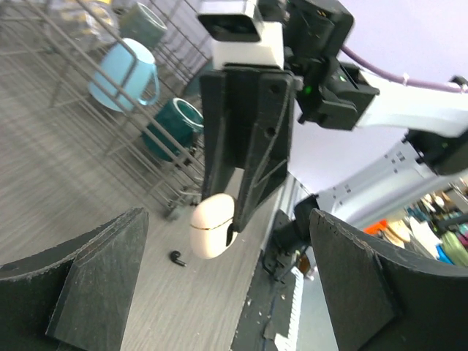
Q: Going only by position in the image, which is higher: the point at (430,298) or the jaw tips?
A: The jaw tips
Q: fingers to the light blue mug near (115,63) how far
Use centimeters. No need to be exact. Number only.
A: 41
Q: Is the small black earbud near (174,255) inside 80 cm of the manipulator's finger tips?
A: Yes
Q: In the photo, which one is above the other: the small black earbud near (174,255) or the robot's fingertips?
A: The robot's fingertips
